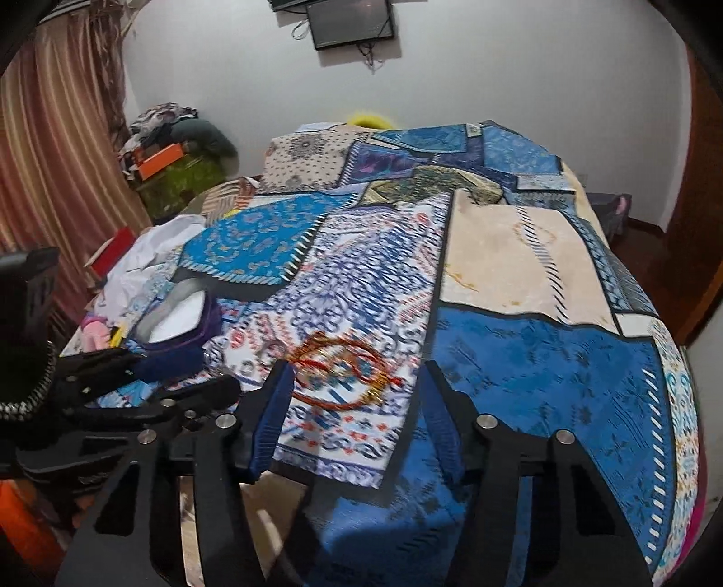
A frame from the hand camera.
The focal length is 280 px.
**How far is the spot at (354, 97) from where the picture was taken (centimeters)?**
about 118.2 cm

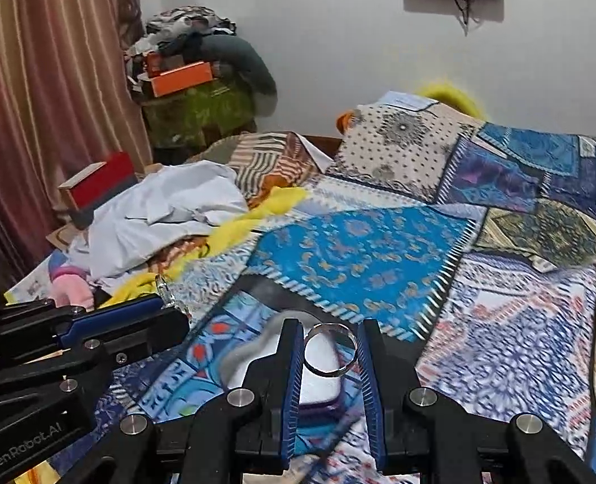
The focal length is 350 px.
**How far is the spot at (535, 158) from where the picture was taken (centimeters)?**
about 62.8 cm

